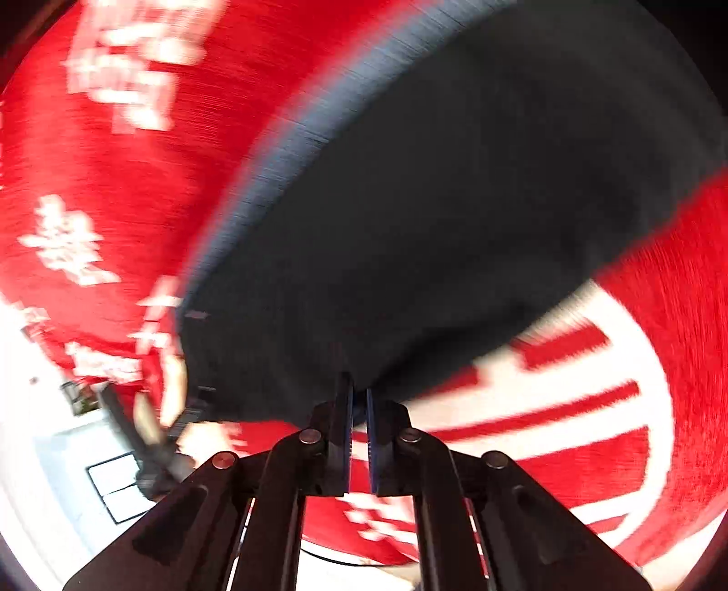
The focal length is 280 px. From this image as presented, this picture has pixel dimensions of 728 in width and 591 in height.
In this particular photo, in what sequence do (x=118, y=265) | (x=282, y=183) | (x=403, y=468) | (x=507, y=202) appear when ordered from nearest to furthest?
(x=403, y=468) < (x=507, y=202) < (x=282, y=183) < (x=118, y=265)

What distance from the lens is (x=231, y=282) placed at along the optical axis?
0.238m

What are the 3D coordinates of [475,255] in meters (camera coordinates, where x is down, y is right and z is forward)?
(-0.022, 0.049, 0.109)

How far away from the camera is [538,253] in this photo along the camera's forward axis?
0.090m

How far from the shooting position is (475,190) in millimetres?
104

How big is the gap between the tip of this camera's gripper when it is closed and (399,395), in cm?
3.0

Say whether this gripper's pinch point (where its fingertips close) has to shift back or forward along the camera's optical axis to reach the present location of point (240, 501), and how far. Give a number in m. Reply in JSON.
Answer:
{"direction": "back", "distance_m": 0.071}

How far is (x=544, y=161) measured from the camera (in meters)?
0.082

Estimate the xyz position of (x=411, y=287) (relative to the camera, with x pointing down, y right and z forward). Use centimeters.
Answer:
(-1.0, 2.5, 13.2)

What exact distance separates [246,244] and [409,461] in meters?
0.207

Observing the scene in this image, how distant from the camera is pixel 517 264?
0.096m

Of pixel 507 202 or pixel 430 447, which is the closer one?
pixel 430 447

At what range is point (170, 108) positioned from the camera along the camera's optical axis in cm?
14.0

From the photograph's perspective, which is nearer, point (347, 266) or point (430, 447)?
point (430, 447)

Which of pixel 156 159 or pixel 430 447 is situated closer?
pixel 430 447

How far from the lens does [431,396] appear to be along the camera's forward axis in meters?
0.139

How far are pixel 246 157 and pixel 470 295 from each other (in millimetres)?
226

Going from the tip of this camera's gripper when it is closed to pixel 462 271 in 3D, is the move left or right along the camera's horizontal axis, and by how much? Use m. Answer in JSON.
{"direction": "right", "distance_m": 0.044}

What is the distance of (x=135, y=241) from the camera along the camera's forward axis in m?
0.259

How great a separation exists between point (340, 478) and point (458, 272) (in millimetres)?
92

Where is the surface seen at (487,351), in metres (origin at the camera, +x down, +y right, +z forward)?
(0.018, 0.057, 0.113)

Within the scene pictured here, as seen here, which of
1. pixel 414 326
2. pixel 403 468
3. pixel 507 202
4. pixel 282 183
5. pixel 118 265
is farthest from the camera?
pixel 118 265

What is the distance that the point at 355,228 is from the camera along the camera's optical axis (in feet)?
0.488

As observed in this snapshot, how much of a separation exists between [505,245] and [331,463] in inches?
3.93

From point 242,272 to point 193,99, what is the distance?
15.8 centimetres

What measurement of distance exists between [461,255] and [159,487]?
12.22 inches

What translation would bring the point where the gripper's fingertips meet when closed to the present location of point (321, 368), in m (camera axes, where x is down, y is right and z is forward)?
(0.003, -0.025, 0.055)
